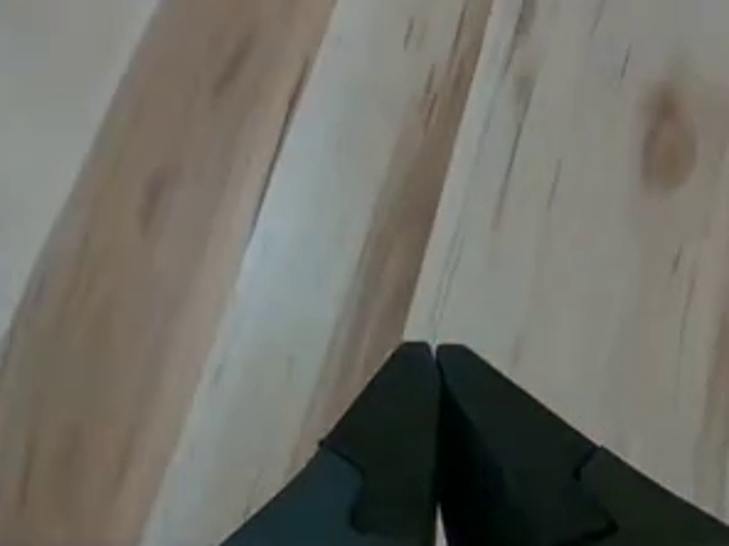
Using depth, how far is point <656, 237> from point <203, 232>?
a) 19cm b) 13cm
b)
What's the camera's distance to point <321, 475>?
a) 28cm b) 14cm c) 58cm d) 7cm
d)
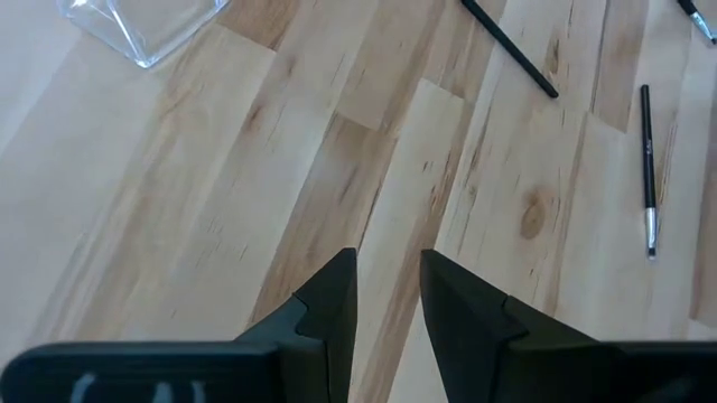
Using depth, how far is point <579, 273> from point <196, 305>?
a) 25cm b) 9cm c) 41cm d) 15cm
a)
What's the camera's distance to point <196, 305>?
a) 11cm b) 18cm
b)
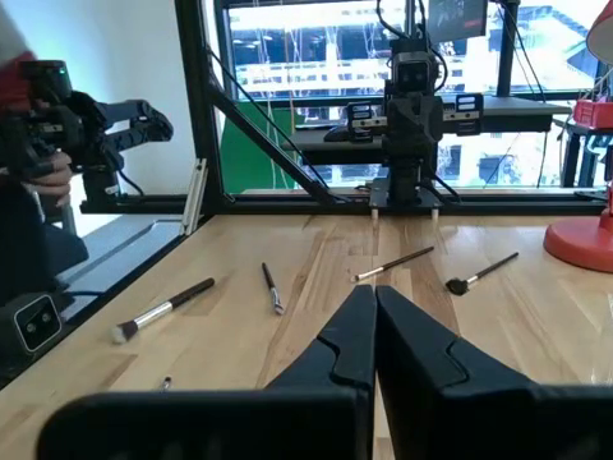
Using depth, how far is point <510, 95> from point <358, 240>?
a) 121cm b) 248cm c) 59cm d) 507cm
a)
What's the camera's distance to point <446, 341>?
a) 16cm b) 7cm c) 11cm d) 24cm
b)
